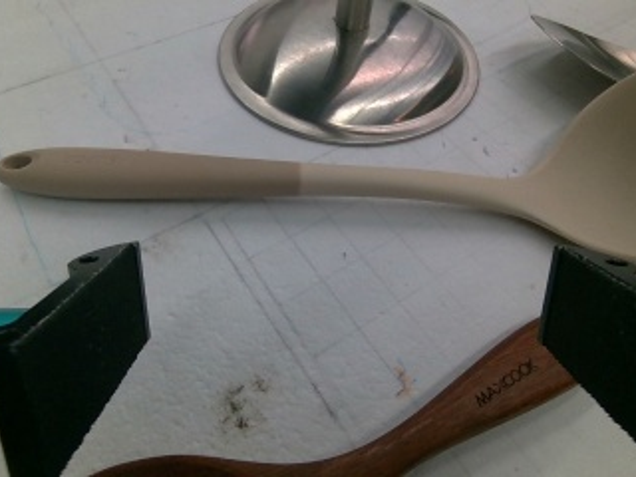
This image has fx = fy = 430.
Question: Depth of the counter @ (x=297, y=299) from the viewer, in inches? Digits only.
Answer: 6.5

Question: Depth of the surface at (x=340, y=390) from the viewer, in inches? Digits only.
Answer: 5.8

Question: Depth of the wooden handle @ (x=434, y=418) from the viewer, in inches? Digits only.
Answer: 5.3

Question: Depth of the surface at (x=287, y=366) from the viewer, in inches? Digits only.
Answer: 5.9

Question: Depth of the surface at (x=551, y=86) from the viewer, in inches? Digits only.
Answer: 9.7

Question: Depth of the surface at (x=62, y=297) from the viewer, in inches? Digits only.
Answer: 2.7

